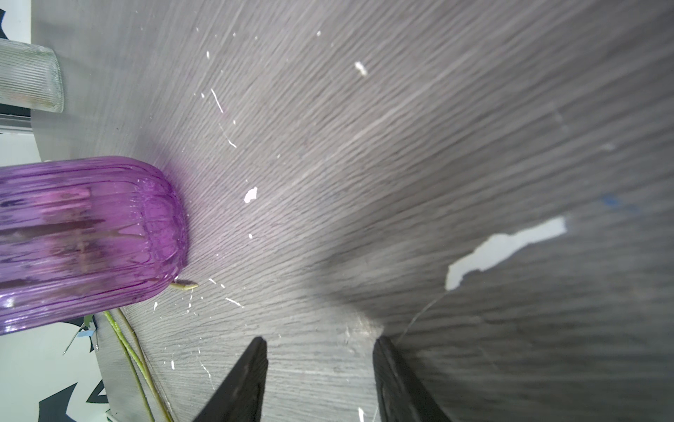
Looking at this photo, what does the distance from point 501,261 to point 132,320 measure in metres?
0.417

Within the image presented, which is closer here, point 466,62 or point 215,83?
point 466,62

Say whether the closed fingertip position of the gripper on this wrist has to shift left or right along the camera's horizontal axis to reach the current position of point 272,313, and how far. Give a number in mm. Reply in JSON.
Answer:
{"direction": "left", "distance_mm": 28}

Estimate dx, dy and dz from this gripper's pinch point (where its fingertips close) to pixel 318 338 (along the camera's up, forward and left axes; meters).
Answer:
(-0.008, 0.022, 0.002)

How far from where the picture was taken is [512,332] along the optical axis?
0.226 ft

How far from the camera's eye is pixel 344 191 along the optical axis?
9.6cm

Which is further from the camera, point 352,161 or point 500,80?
point 352,161

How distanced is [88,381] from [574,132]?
92.6cm

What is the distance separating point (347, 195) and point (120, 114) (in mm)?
263

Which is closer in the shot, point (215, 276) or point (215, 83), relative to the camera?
point (215, 83)

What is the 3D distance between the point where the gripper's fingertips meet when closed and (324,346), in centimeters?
2.3

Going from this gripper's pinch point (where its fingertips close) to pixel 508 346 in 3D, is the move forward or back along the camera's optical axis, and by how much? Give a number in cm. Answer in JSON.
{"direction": "back", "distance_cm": 2.4}

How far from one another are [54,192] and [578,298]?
23.6 cm

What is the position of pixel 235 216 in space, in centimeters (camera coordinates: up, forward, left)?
(-0.3, 14.3, 5.4)

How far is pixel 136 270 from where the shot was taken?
0.157 m

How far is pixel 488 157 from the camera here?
0.218ft

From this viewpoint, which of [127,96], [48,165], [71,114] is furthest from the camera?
[71,114]

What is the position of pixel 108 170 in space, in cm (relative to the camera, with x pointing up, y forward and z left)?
(2.6, 15.4, 14.1)

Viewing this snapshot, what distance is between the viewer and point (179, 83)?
159 mm

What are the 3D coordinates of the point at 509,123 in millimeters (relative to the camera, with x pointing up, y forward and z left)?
(22, 63, -50)

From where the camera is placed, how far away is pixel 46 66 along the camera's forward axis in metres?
0.348

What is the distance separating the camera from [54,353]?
55.8cm

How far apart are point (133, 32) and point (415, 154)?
24.4 centimetres

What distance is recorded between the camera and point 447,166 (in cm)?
7.3

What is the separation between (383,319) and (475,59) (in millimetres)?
86

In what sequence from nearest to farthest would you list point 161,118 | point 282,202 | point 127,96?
point 282,202 → point 161,118 → point 127,96

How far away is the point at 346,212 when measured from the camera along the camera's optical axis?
0.097 metres
